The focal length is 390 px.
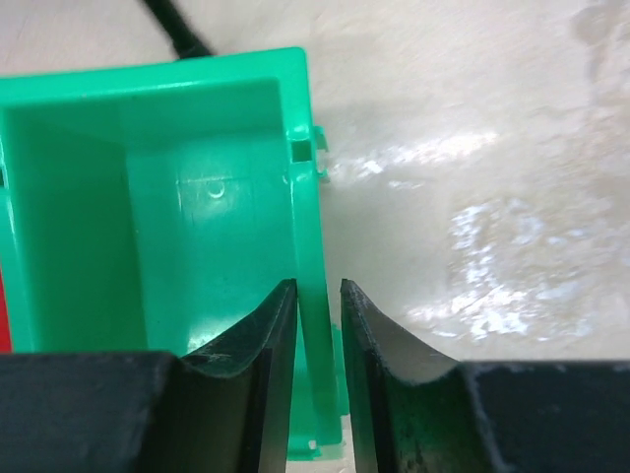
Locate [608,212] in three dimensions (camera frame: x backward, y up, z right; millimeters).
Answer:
(-202, 16, 151)

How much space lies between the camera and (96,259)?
17.8cm

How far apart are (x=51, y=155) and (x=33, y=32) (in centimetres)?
11.1

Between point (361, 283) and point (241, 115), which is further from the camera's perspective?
point (361, 283)

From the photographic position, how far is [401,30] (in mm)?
200

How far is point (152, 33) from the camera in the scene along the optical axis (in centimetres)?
20.7

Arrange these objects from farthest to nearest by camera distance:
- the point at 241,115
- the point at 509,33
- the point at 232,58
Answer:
1. the point at 509,33
2. the point at 241,115
3. the point at 232,58

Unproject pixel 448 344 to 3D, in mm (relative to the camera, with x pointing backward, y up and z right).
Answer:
(-213, -56, 69)

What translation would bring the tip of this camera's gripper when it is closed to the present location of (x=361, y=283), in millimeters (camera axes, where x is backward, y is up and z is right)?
(-63, -4, 23)

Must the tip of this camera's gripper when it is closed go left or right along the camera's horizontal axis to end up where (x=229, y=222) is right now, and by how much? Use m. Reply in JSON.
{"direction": "left", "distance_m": 0.048}

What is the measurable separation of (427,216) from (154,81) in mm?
143

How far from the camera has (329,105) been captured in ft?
0.67

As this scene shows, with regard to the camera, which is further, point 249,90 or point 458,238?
point 458,238

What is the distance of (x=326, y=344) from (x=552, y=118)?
0.548ft

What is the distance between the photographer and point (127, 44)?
208 mm

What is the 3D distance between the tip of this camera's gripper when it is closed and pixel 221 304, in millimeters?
82

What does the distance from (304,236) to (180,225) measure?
10.1 cm

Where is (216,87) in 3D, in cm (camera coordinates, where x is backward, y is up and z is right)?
(-13.0, 5.2, -3.6)

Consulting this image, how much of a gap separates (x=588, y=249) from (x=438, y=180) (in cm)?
8.8

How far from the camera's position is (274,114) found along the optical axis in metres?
0.17

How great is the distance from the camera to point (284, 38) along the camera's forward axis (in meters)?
0.20

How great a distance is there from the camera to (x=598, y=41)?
0.20 metres

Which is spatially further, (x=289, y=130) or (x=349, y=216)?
(x=349, y=216)

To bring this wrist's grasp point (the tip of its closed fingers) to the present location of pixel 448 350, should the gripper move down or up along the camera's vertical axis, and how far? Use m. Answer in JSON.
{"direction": "down", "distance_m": 0.042}

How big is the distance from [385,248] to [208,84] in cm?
12.3

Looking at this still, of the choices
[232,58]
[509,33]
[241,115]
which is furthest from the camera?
[509,33]

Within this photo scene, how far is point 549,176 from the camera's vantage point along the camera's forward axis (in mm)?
202
